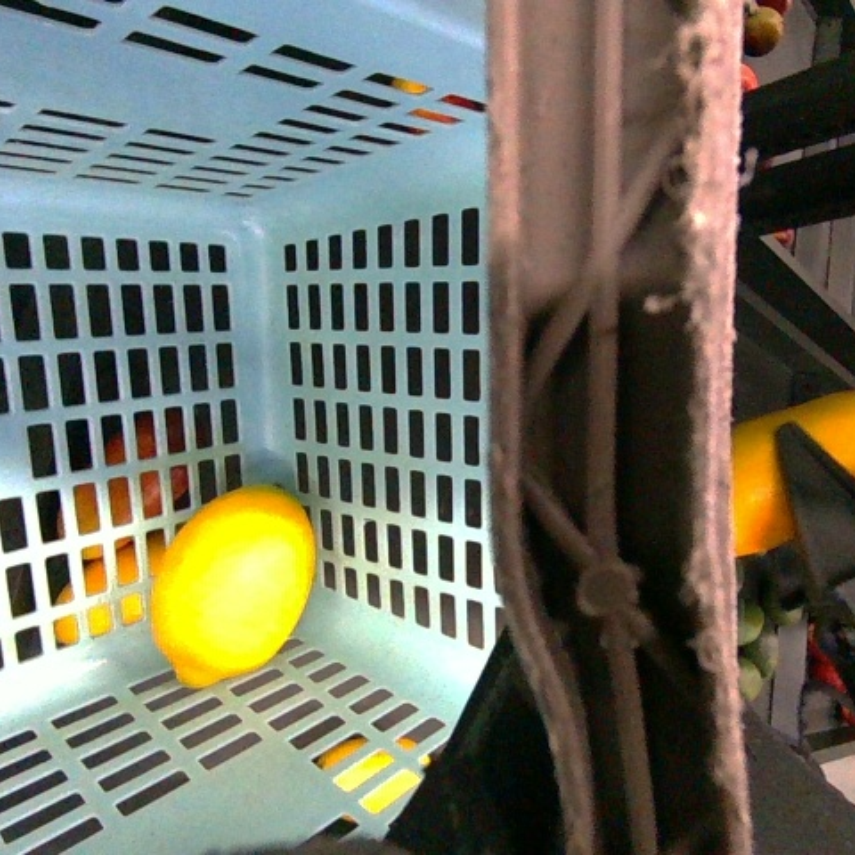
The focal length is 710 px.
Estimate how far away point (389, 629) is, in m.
0.320
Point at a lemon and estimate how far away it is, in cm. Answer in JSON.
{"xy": [234, 579], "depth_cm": 29.5}
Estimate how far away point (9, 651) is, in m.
0.275
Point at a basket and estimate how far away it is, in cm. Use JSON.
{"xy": [367, 357], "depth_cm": 30.1}
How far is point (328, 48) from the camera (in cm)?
16.3
